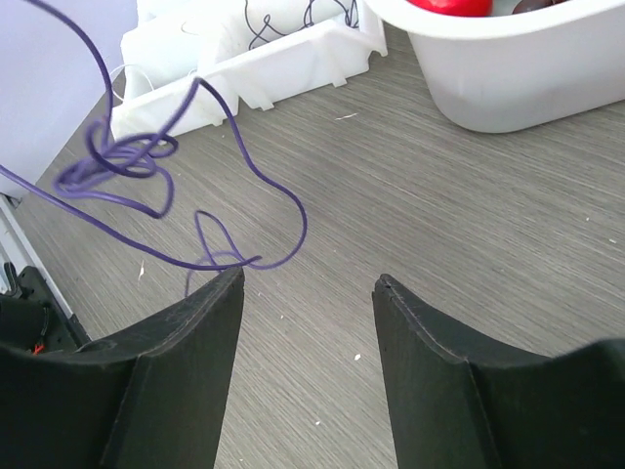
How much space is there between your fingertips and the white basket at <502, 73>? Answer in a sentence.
It measures 7.5 inches.

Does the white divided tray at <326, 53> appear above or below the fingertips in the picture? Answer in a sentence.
The white divided tray at <326, 53> appears above the fingertips in the picture.

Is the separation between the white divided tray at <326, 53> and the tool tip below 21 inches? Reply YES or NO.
YES

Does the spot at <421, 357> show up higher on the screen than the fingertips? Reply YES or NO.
NO.

